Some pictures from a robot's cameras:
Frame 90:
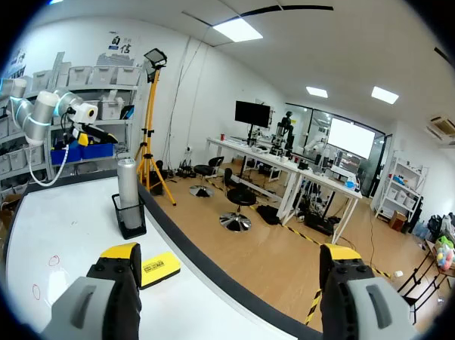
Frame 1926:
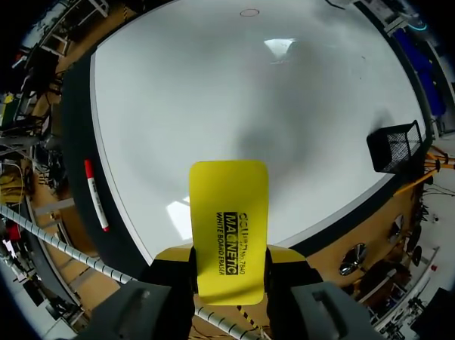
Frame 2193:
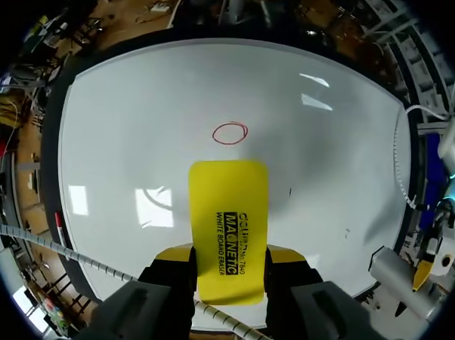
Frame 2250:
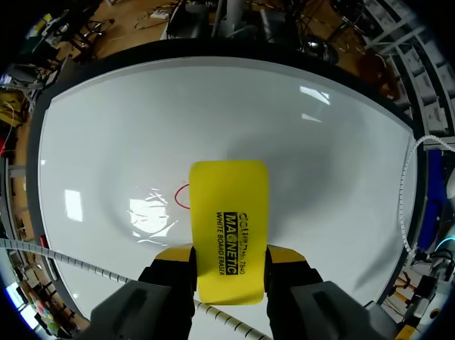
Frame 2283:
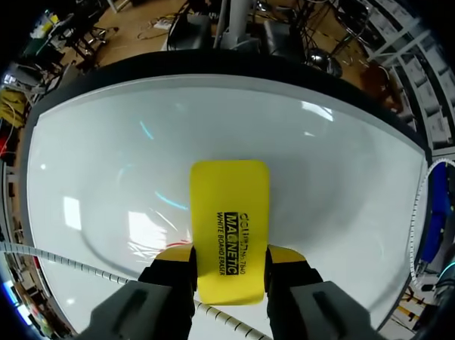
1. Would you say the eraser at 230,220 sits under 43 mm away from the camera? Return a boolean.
False
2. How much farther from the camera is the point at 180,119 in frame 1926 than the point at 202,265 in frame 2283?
130 mm.
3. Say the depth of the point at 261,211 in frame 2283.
87 mm.
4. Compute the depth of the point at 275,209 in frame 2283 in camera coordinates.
121 mm.
